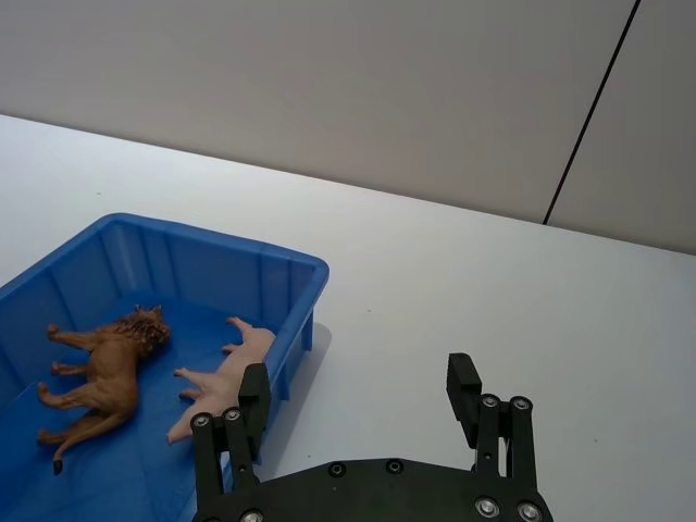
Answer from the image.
Checking: how far is point (x=482, y=230) from point (x=91, y=487), in m?
=> approx 0.417 m
Roughly how much farther back than point (x=91, y=487) is point (x=326, y=54), in m?
=> 0.237 m.
Is it more than 0.8 m from the camera to point (x=353, y=201)? True or false?
=> False.
What is the distance between the camera and point (x=595, y=470), in m?
=> Depth: 0.272 m.
Could you estimate how far point (x=482, y=230) is from the camera, in m?
=> Depth: 0.483 m.
Where along the depth axis is point (x=340, y=225), counting from the camera, in m?
=> The depth is 0.469 m.
what is distance of point (x=526, y=157) to the camera
I need it in m.
=> About 0.476 m.
